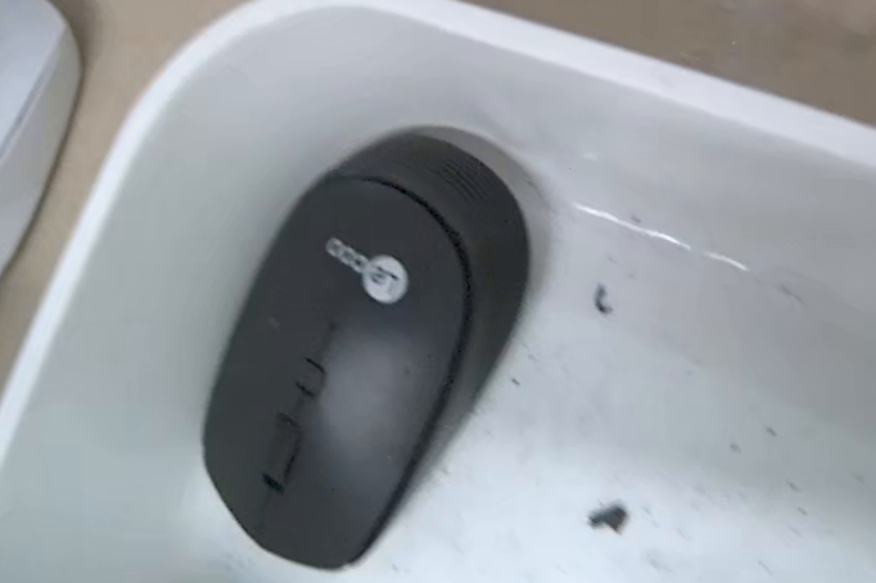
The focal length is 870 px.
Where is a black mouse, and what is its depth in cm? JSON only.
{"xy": [385, 297], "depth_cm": 19.4}
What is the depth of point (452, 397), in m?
0.195
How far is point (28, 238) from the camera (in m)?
0.268
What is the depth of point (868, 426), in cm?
19.0
